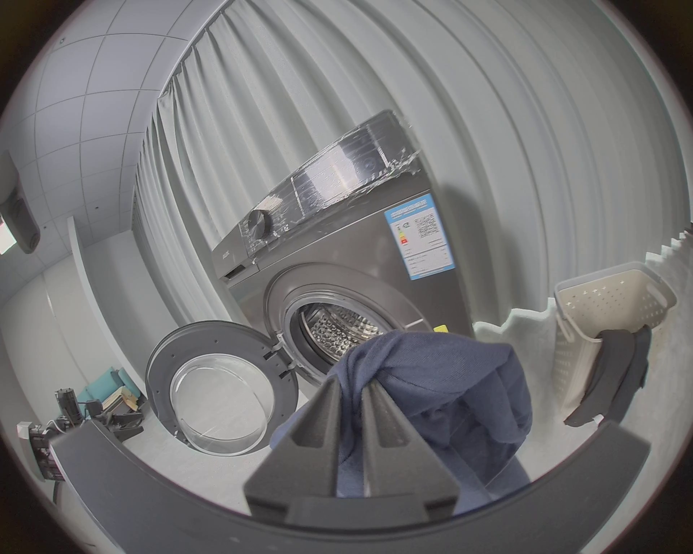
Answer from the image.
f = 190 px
What's the distance from my viewpoint to the spot at x=509, y=276?
Options: 41.8 cm | 72.5 cm
72.5 cm
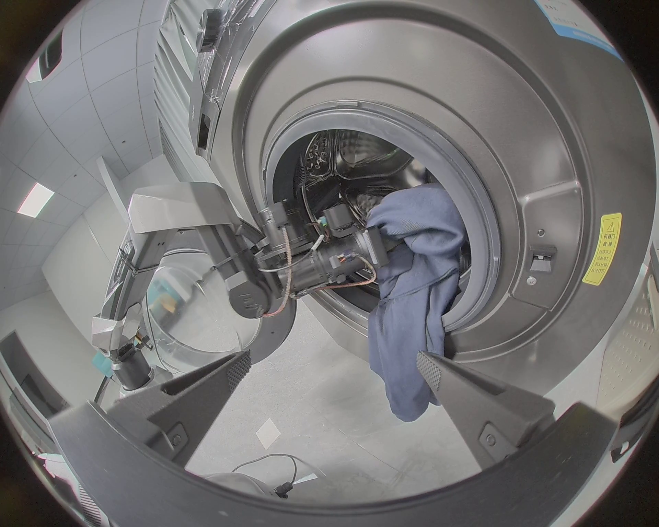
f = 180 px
What's the distance from my viewpoint to the spot at x=280, y=288?
Options: 66.8 cm | 13.8 cm | 23.4 cm | 39.5 cm
23.4 cm
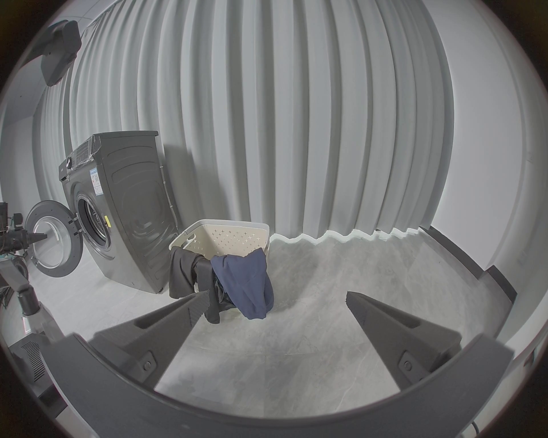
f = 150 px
What's the distance from my viewpoint to the spot at x=289, y=211?
Options: 617.2 cm | 186.2 cm | 102.3 cm | 339.0 cm
102.3 cm
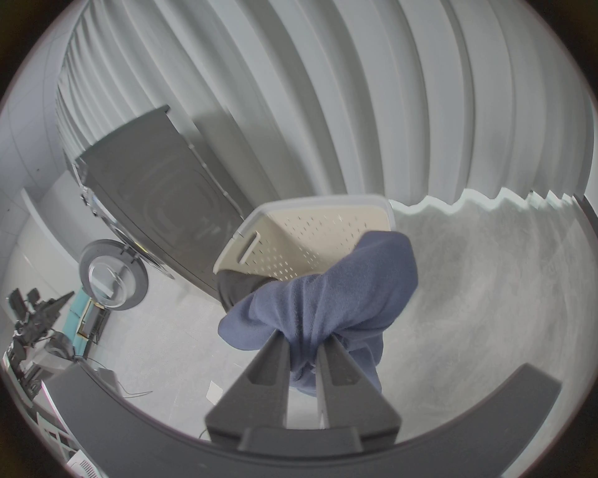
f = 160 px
What's the distance from my viewpoint to the spot at x=393, y=119?
Options: 44.1 cm | 84.1 cm
44.1 cm
